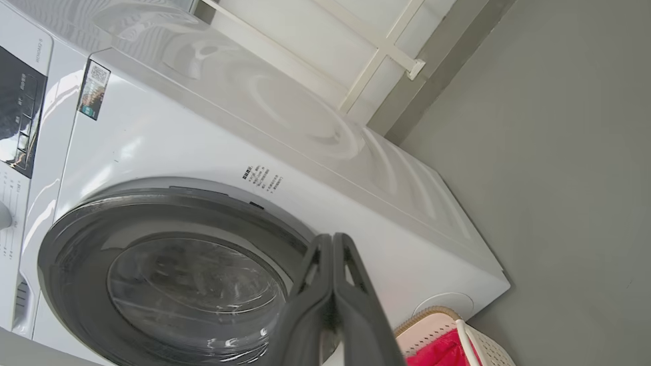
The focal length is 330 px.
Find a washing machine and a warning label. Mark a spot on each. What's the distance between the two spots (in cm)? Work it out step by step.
Washing machine: at (166, 168), depth ≈ 42.1 cm
Warning label: at (261, 178), depth ≈ 42.7 cm
Offset in the image plane ≈ 12.2 cm
Depth offset = 42.7 − 42.1 = 0.6 cm
Total distance = √(offset in the image plane² + depth offset²) = √(12.2² + 0.6²) = 12.2 cm
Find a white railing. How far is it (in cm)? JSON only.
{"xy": [383, 39], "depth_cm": 109.5}
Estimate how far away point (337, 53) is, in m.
1.184
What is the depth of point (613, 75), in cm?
54.1
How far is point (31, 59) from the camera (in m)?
0.366
